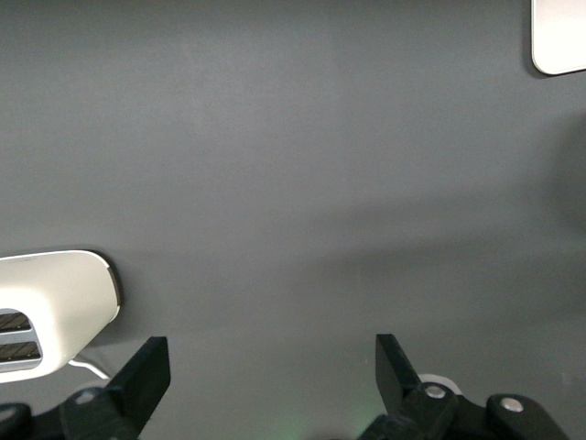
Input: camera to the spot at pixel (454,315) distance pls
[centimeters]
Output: Roughly 62.0 centimeters.
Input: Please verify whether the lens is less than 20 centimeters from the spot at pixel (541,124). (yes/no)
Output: No.
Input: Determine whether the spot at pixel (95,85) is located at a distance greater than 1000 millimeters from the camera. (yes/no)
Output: No.
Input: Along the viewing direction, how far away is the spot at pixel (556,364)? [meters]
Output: Roughly 0.645 meters.
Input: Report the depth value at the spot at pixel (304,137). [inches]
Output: Roughly 21.5 inches.
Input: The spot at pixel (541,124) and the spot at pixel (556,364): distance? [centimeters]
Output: Roughly 43.5 centimeters.
